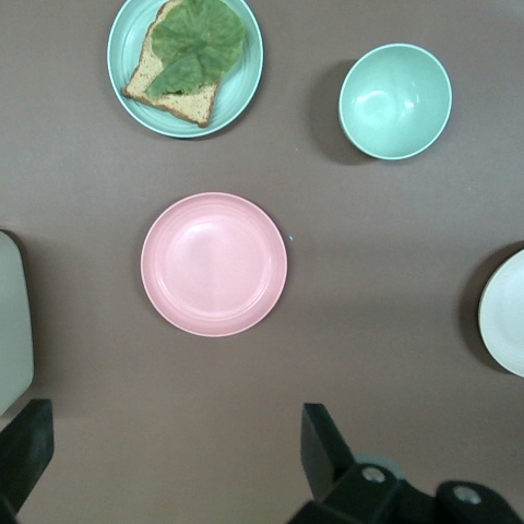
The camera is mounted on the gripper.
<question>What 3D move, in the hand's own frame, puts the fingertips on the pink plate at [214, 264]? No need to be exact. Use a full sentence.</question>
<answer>The gripper-frame move from the fingertips to the pink plate is 2 centimeters to the right, 3 centimeters up and 44 centimeters forward.</answer>
